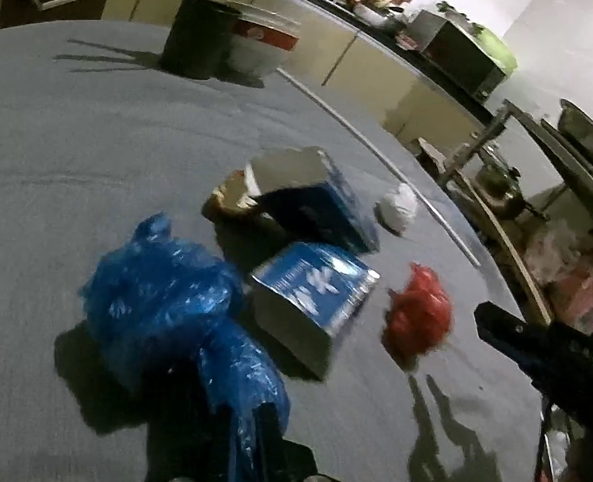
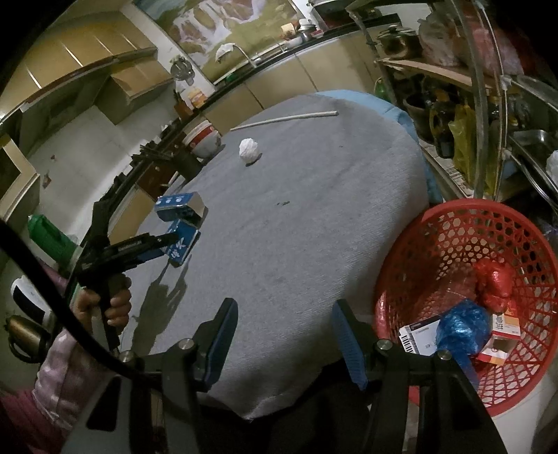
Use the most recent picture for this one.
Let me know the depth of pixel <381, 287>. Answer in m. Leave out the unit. 0.195
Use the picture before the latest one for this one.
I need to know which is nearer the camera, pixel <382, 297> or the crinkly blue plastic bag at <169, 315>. crinkly blue plastic bag at <169, 315>
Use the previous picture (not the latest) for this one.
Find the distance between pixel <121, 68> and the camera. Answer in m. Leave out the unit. 0.371
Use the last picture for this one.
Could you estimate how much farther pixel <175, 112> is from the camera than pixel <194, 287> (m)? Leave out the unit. 1.471
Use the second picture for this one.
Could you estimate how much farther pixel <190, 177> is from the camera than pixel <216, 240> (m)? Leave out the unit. 0.310
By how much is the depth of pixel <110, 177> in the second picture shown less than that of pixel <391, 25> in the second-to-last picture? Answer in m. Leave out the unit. 0.451
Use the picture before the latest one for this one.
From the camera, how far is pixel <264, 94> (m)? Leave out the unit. 0.511
